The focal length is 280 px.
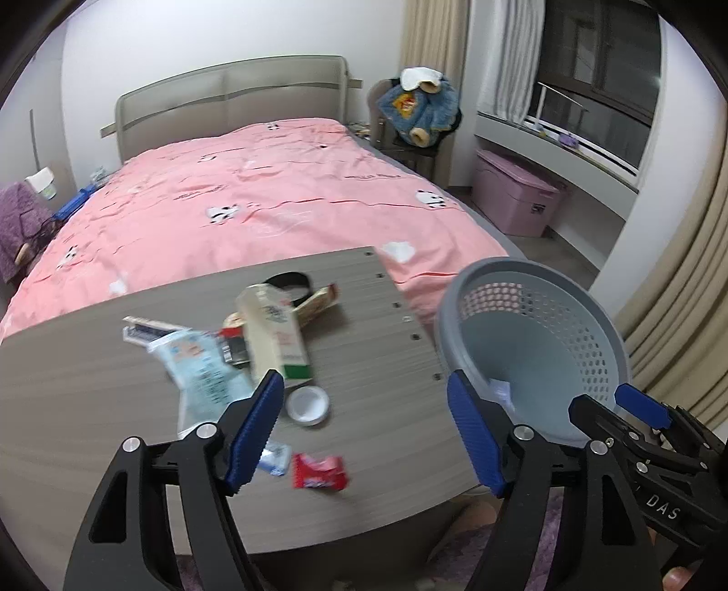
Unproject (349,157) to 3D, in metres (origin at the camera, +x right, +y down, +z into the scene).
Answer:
(-0.066, -0.629, 1.023)

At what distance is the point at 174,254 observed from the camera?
0.44m

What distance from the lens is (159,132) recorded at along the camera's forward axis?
1327 millimetres

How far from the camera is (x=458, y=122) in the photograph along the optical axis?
4.407 ft

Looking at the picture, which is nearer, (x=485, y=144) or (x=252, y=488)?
(x=252, y=488)

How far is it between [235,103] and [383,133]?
1.17m

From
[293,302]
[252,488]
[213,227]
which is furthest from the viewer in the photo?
[213,227]

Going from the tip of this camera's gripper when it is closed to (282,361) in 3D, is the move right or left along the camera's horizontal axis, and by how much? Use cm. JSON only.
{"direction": "left", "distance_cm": 5.9}

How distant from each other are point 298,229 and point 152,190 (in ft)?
2.57

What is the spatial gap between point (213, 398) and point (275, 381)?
12.1cm

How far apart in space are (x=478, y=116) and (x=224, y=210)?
2.12 meters

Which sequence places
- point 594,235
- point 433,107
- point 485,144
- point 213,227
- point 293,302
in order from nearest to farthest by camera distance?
point 293,302, point 213,227, point 433,107, point 594,235, point 485,144

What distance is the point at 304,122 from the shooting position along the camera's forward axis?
5.089ft

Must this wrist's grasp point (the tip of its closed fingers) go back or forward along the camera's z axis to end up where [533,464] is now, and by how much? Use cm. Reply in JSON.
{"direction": "back", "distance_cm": 7.3}

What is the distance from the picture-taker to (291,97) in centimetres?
161.3

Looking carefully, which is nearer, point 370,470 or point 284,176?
point 370,470

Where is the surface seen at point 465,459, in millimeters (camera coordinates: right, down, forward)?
(80, 119, 191)

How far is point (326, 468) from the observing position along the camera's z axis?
6.60 inches

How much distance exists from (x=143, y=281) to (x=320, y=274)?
1.152 feet

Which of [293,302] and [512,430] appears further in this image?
[293,302]

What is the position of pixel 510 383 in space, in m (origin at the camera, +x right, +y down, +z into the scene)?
(0.270, 0.135, 0.458)

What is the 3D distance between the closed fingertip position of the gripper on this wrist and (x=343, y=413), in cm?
9.9

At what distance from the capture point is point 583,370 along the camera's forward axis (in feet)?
1.01

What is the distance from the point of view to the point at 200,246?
1.548 ft

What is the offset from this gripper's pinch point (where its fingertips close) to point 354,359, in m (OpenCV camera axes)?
(-0.010, 0.010, 0.122)

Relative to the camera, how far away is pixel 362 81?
176.4cm

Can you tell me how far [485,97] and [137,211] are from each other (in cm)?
233.9
